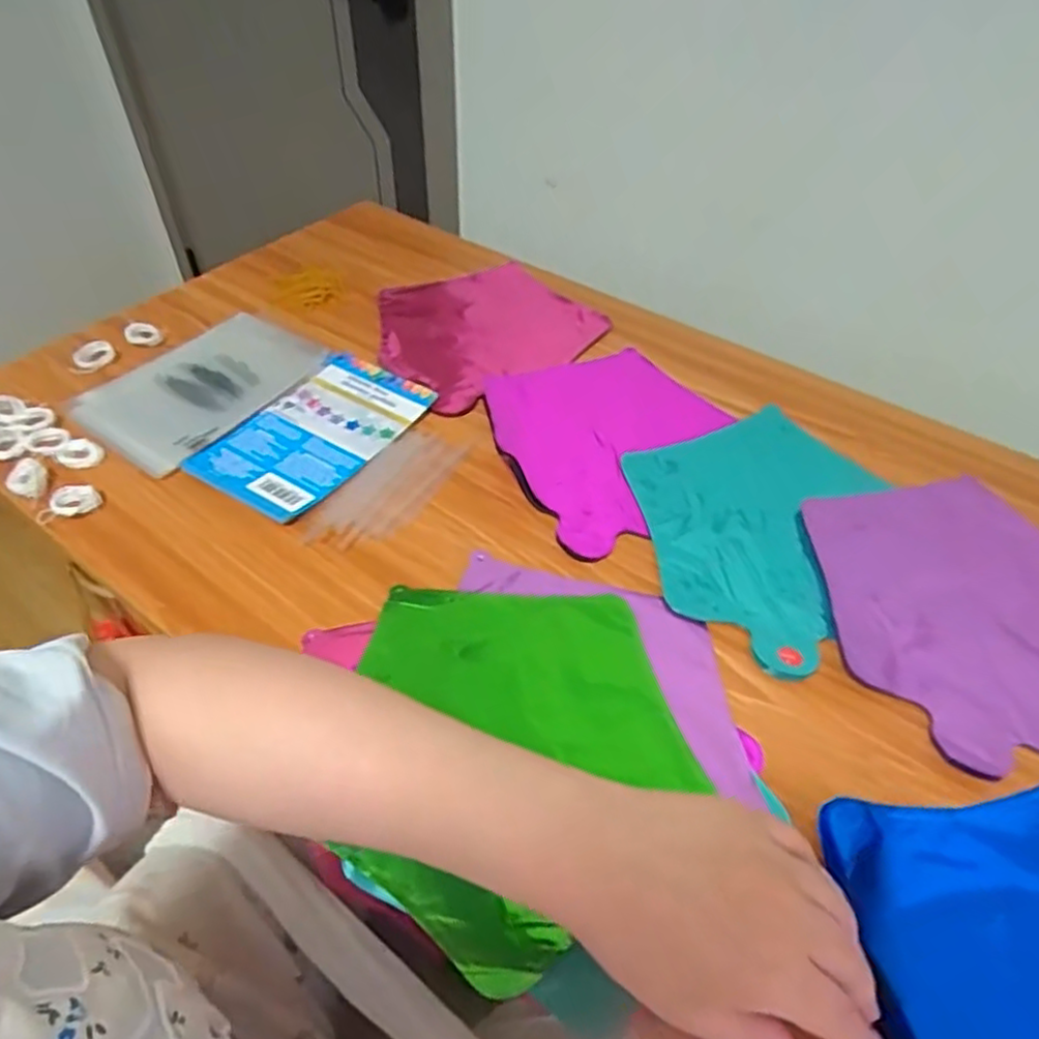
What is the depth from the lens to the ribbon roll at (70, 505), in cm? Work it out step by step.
Edges: (36, 516), (103, 501)
Real size across the line of sight ~ 5.2 cm
Size in pixels = sqrt((103 - 36)**2 + (516 - 501)**2) = 69 px
Focal length ~ 710 px
Depth = focal length * real size / size in pixels = 710 * 5.2 / 69 = 53.5 cm
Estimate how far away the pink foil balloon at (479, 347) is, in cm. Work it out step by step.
Edges: (381, 365), (603, 315)
Real size across the line of sight ~ 23.4 cm
Size in pixels = sqrt((603 - 381)**2 + (365 - 315)**2) = 228 px
Depth = focal length * real size / size in pixels = 710 * 23.4 / 228 = 72.9 cm
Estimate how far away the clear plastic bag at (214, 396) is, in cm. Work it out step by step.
Edges: (106, 446), (310, 341)
Real size across the line of sight ~ 20.6 cm
Size in pixels = sqrt((310 - 106)**2 + (446 - 341)**2) = 229 px
Depth = focal length * real size / size in pixels = 710 * 20.6 / 229 = 63.9 cm
